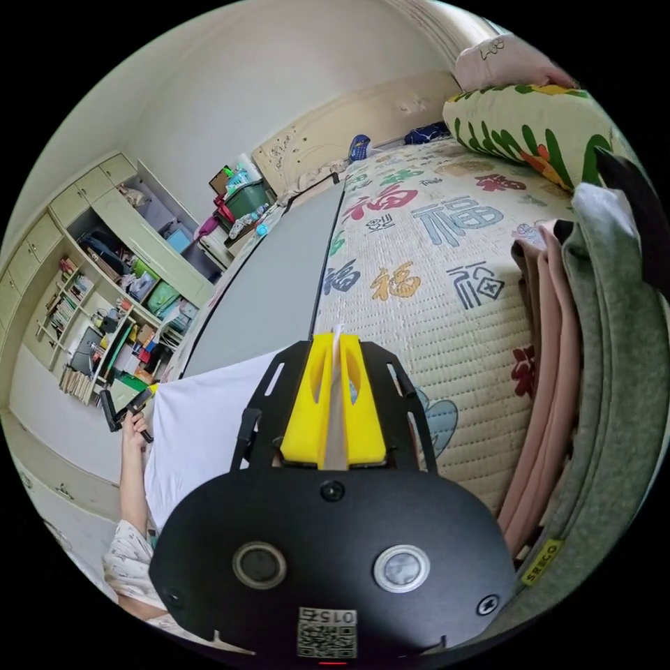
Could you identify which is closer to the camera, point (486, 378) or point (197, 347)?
point (486, 378)

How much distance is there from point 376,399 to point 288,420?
3.6 cm

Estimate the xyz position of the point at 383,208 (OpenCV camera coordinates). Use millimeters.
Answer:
(130, -339, 440)

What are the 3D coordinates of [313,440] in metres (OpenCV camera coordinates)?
(-0.007, 0.035, 0.063)

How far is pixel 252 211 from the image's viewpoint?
1742mm

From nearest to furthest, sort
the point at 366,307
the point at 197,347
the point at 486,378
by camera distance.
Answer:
the point at 486,378 < the point at 366,307 < the point at 197,347

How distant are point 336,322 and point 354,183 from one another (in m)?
0.903

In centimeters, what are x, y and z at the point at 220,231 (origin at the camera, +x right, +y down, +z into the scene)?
(-139.1, -132.5, 199.8)

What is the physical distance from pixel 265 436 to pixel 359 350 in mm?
63

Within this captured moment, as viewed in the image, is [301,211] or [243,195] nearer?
[301,211]

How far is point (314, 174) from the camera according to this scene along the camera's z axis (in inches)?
56.18

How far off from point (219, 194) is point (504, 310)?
9.553 feet

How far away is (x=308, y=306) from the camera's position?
0.345m

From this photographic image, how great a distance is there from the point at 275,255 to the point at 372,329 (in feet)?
1.720

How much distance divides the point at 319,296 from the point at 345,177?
1.167m

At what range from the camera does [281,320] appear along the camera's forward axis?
360mm

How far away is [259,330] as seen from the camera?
1.237 feet

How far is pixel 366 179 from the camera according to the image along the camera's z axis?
74.9 centimetres

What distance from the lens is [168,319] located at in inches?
65.28

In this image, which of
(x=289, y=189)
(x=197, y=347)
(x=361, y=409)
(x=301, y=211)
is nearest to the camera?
(x=361, y=409)

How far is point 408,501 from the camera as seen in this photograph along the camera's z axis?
0.130 feet

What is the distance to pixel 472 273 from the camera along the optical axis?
214 mm

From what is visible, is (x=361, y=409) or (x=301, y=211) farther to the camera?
(x=301, y=211)
